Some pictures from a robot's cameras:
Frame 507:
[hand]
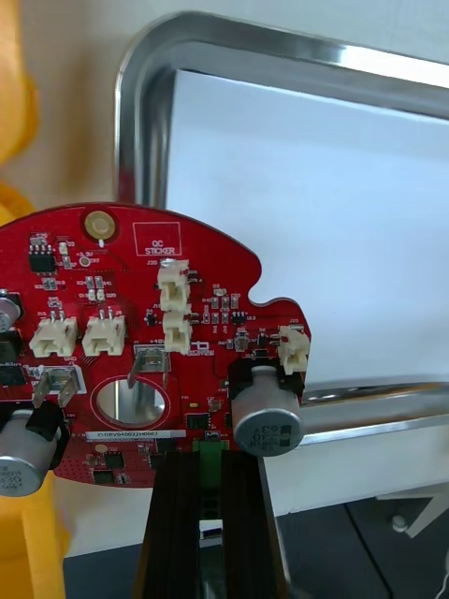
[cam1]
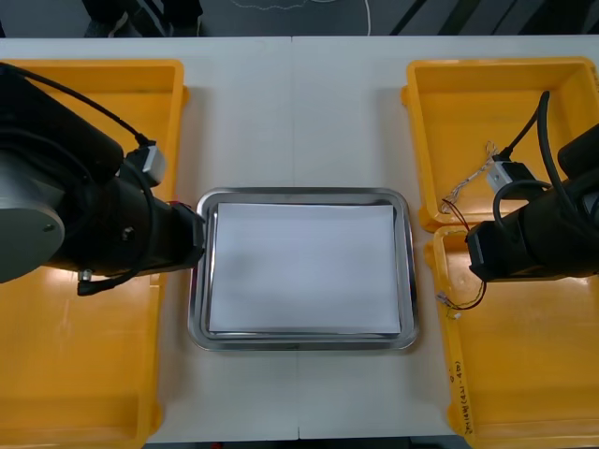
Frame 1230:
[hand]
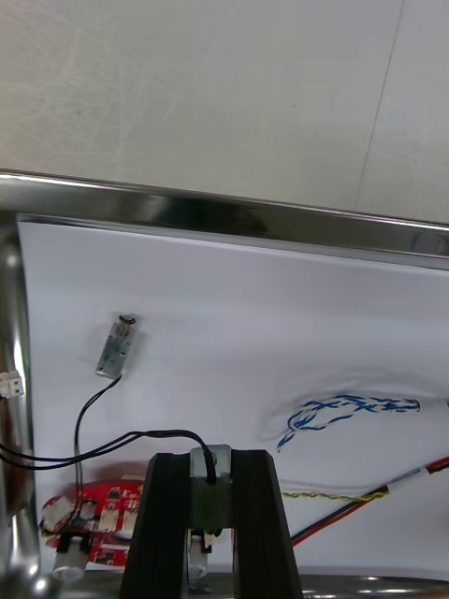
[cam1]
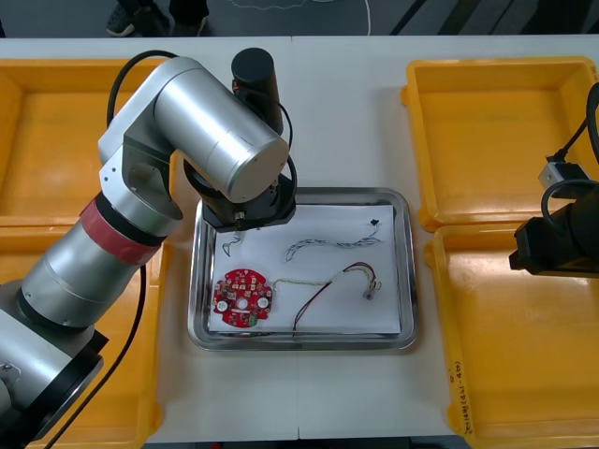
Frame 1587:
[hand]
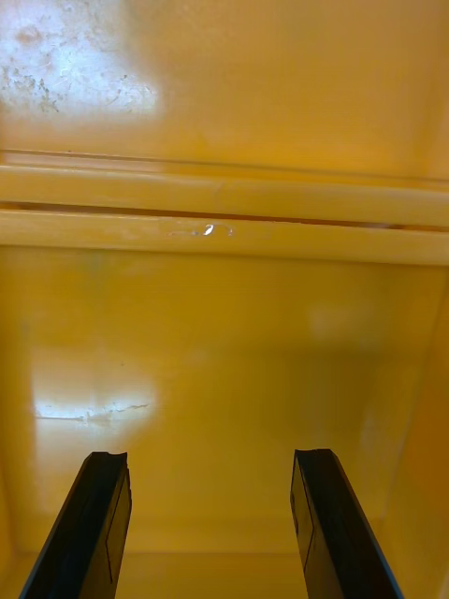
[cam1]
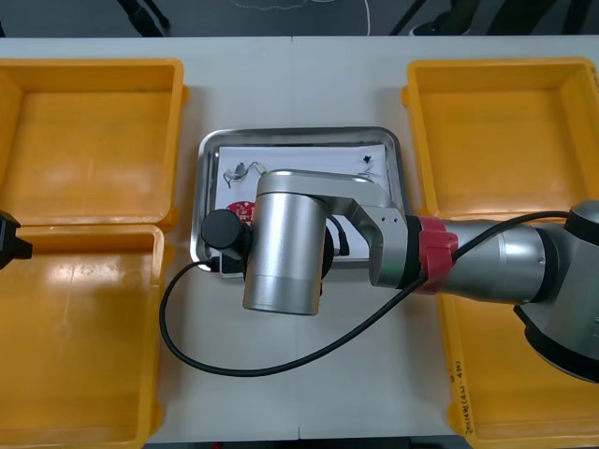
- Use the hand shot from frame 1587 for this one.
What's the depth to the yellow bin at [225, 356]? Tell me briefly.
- About 24.7 centimetres from the camera.
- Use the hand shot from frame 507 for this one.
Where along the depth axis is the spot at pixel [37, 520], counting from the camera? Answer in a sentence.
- Its depth is about 22.3 centimetres.
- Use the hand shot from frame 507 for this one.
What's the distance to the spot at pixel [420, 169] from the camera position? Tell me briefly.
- Maybe 25.1 centimetres.
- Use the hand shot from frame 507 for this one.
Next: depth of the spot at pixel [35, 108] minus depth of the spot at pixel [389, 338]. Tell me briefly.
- Estimated -11.4 centimetres.
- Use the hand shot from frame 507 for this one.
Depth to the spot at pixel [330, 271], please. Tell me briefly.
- 26.2 centimetres from the camera.
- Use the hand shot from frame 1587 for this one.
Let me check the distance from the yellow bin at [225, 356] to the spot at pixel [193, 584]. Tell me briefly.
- Estimated: 20.1 centimetres.
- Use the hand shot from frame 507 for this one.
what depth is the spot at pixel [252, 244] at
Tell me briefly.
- Estimated at 23.9 centimetres.
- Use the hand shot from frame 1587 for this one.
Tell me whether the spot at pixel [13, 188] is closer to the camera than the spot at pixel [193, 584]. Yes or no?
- yes
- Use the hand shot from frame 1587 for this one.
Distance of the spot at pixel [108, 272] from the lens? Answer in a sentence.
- The camera is 22.6 centimetres from the spot at pixel [108, 272].
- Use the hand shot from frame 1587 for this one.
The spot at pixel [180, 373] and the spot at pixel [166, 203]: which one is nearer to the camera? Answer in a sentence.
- I'd say the spot at pixel [166, 203].
